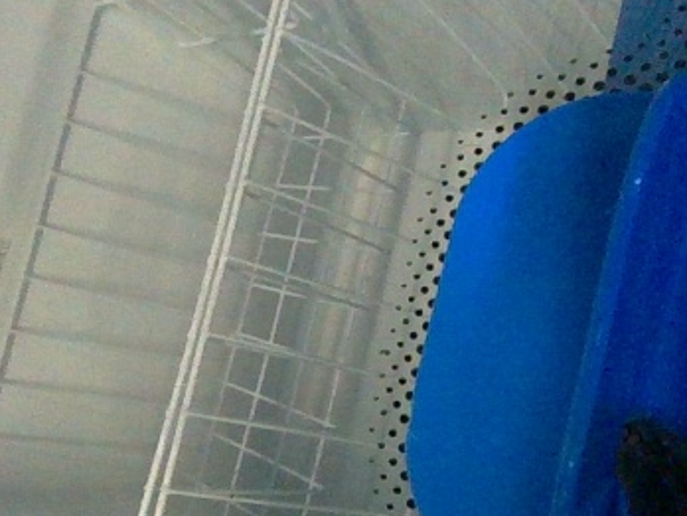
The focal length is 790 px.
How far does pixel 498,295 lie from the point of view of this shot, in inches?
5.0 in.
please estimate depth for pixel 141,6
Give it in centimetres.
55.7 cm.
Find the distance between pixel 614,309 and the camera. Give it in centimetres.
10.6 cm.
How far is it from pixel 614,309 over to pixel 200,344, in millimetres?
298 mm.
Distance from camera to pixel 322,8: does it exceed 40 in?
No.
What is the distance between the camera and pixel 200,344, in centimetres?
38.2 cm.
